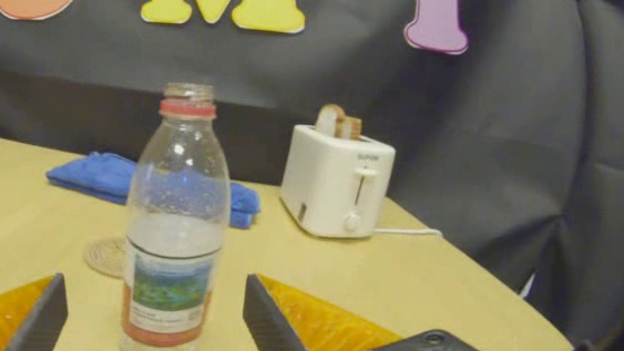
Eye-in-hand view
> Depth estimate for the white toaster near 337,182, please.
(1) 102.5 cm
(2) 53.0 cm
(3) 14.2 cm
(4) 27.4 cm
(2)
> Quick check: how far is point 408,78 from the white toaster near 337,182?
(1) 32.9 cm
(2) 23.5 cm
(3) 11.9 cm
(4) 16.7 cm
(1)
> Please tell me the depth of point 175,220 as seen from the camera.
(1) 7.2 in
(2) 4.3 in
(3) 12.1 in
(1)
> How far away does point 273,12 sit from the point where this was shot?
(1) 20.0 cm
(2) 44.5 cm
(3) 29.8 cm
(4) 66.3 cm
(4)
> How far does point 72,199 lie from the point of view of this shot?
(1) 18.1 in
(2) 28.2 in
(1)
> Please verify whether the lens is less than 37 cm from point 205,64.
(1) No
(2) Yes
(1)
